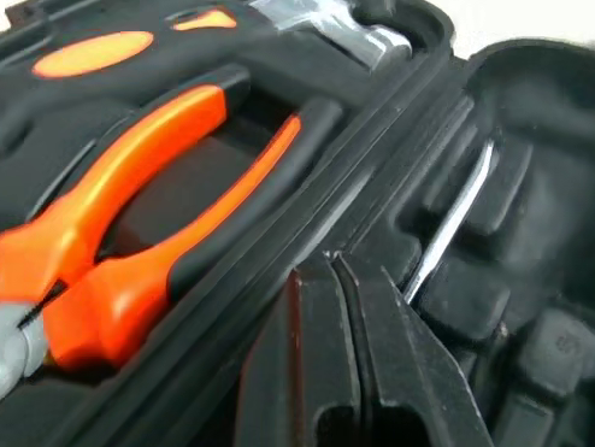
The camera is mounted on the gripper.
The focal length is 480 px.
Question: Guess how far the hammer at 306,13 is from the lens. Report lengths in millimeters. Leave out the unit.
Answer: 172

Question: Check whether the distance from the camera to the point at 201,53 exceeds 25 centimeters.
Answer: no

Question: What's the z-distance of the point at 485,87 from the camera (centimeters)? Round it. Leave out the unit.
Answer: 16

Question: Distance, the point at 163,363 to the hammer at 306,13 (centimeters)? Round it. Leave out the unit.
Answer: 14

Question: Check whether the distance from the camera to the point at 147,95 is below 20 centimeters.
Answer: yes

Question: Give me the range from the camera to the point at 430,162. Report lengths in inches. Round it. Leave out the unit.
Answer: 5

